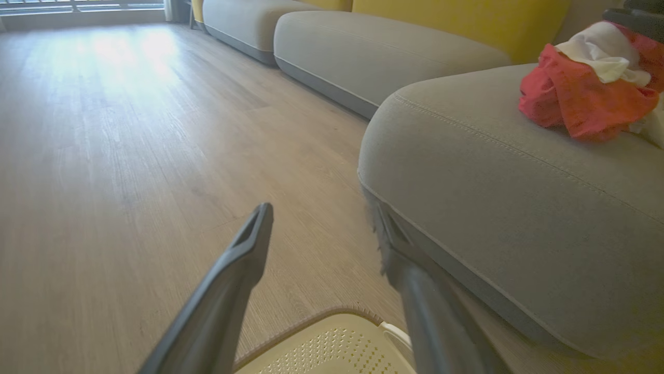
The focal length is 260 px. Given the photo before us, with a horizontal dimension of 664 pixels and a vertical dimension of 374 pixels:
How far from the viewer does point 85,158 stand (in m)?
0.800

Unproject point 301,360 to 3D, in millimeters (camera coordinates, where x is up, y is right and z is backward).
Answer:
(-260, -41, -359)

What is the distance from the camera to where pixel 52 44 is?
1.810m

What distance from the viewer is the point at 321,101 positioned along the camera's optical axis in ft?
4.352

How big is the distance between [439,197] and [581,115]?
0.773 ft

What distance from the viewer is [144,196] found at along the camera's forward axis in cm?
69.7

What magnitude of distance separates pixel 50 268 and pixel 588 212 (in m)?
0.965

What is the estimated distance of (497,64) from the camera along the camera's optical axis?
94.8cm

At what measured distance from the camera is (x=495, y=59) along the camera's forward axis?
3.134 feet

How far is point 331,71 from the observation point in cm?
120.1

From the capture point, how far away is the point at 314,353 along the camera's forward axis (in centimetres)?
36.8

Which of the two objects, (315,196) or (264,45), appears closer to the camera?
(315,196)

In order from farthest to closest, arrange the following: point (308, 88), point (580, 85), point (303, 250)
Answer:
point (308, 88) → point (303, 250) → point (580, 85)

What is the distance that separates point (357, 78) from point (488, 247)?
88.1 centimetres

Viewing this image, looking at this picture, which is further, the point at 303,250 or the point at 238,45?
the point at 238,45

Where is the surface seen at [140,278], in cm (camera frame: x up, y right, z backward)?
(-20.5, -39.3, -51.8)

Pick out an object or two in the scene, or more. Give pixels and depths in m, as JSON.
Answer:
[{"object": "grey seat", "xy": [492, 181], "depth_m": 0.395}, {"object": "clothing", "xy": [586, 88], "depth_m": 0.337}]

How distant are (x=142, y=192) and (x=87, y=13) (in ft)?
9.869
